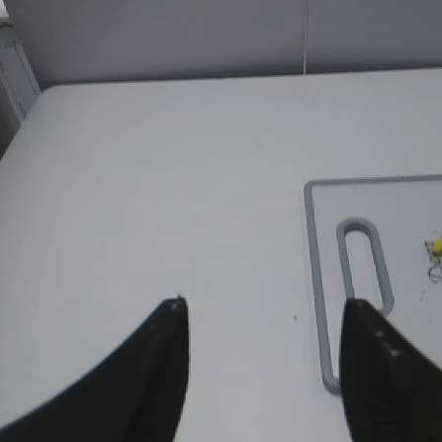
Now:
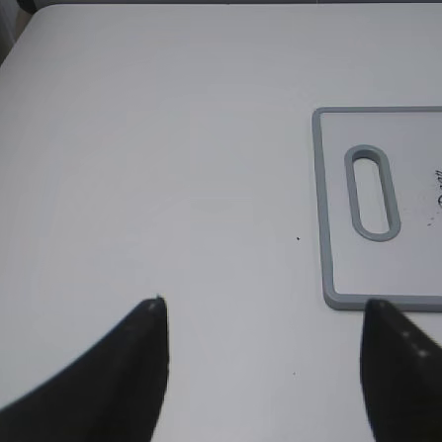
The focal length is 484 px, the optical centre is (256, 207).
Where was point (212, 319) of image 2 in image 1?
[212, 405]
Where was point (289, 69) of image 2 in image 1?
[280, 143]
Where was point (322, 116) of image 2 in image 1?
[313, 189]
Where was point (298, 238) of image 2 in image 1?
[294, 317]
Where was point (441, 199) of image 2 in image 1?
[431, 271]
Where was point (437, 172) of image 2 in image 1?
[426, 243]
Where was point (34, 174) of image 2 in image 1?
[38, 259]
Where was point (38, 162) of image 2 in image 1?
[42, 246]
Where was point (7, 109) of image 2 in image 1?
[12, 193]
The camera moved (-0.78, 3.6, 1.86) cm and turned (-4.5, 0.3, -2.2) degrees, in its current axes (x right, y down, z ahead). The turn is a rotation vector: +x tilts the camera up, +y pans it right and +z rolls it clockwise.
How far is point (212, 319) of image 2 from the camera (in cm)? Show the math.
In image 1: (212, 405)
Lens distortion: small
Without the rotation = (212, 405) rotated by (4.5, -0.3, 2.2) degrees = (204, 360)
Disparity in y = 360 - 319 = 41 px
Pixels from centre = 360 - 207 = 153 px
Depth = (focal length · move down - pixels from centre · move ahead) / disparity = (484 · 3.6 - 153 · 1.86) / 41 = (1742.4 - 284.58) / 41 = 1457.82 / 41 = 35.6 cm
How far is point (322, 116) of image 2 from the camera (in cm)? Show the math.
In image 1: (313, 189)
Lens distortion: small
Without the rotation = (313, 189) rotated by (4.5, -0.3, 2.2) degrees = (312, 153)
Disparity in y = 153 - 116 = 37 px
Pixels from centre = 153 - 207 = -54 px
Depth = (focal length · move down - pixels from centre · move ahead) / disparity = (484 · 3.6 - (-54) · 1.86) / 37 = (1742.4 - (-100.44)) / 37 = 1842.84 / 37 = 49.8 cm
